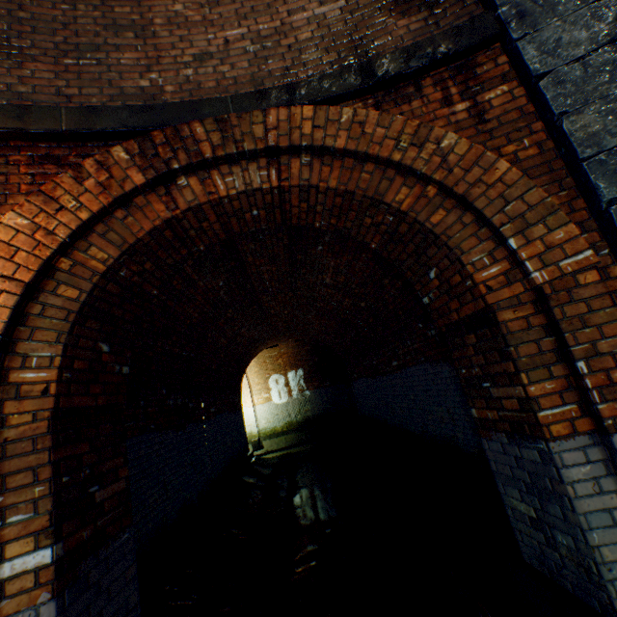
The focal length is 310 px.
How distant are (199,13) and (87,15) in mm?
1090

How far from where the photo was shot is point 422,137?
2.57 metres

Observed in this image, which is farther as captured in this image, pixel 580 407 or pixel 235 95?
pixel 235 95

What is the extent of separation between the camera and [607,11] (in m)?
2.29

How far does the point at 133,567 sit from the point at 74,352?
1.83 m

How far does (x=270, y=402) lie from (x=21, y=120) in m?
15.7

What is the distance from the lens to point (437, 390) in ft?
16.9

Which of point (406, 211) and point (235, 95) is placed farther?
point (235, 95)

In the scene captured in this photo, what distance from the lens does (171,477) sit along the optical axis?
5.01m

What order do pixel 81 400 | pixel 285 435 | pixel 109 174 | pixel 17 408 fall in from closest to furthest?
pixel 17 408
pixel 81 400
pixel 109 174
pixel 285 435

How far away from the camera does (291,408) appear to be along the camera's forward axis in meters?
16.7

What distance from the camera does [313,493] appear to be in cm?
756

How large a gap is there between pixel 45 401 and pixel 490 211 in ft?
11.3

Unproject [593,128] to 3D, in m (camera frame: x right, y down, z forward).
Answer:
(2.03, -1.28, 2.20)

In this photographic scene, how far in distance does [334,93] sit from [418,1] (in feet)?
4.45

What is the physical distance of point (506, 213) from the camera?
2.31 m

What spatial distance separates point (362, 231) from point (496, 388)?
74.5 inches

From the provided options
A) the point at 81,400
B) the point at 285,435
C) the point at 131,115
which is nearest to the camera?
the point at 81,400

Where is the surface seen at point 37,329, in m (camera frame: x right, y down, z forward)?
(-1.91, 0.15, 2.17)

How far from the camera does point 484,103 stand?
8.73 feet

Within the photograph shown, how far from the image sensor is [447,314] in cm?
293

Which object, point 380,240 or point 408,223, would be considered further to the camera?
point 380,240

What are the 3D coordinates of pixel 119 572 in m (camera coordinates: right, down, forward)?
(-1.45, 2.01, 2.36)
